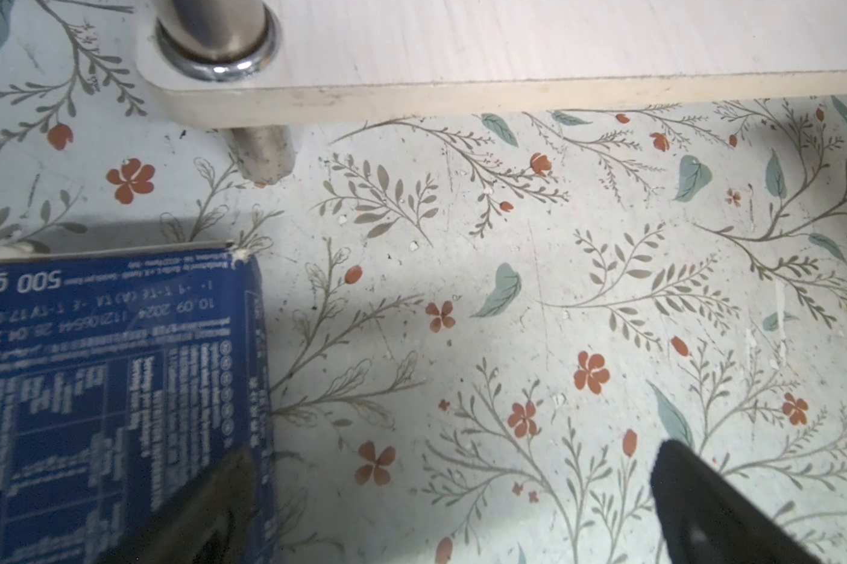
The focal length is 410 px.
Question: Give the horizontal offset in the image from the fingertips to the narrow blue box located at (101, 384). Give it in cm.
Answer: Looks like 9.1 centimeters to the left.

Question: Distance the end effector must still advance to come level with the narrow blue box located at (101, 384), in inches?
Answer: Close to 0.6 inches.

